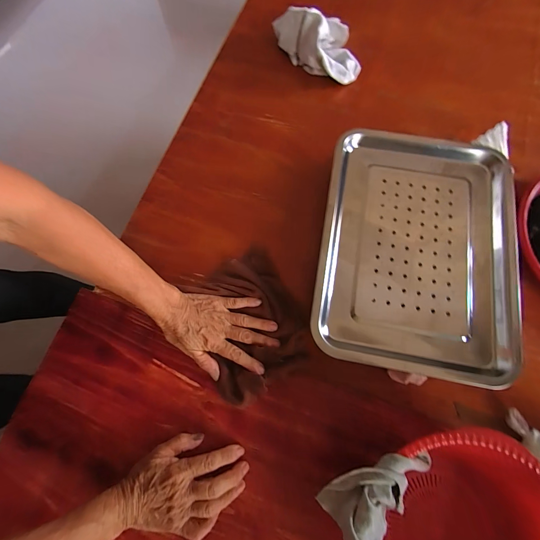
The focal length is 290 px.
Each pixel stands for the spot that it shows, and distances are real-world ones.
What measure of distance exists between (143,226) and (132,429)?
297 millimetres

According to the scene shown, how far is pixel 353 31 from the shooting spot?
0.576 m

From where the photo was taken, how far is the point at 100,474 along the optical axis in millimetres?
372

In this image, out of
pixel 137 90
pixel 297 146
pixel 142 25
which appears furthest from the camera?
pixel 137 90

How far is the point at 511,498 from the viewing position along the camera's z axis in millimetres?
327

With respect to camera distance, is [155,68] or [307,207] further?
[155,68]

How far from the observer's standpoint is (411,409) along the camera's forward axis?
1.264ft

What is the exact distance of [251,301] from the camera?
1.382 ft

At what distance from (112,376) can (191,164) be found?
356 millimetres

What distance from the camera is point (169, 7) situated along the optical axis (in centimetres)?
147.0

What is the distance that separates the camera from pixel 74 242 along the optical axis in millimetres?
284

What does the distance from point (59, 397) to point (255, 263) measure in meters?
0.332

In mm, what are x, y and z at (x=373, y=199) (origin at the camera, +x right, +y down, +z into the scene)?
(155, -106, 432)

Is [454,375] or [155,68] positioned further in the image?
[155,68]

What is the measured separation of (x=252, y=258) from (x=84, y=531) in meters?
0.356

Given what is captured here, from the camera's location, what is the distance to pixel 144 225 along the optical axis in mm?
470

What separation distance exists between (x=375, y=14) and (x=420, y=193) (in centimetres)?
43.9

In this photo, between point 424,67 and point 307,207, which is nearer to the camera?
point 307,207

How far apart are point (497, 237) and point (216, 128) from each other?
1.594 feet

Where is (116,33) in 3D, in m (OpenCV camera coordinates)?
(-0.844, -1.301, 1.581)

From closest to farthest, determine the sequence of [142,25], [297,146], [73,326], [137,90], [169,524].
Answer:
[169,524]
[73,326]
[297,146]
[142,25]
[137,90]

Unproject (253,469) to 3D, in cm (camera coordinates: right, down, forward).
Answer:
(-2.1, 25.5, 36.9)

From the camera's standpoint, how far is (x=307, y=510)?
35.6cm
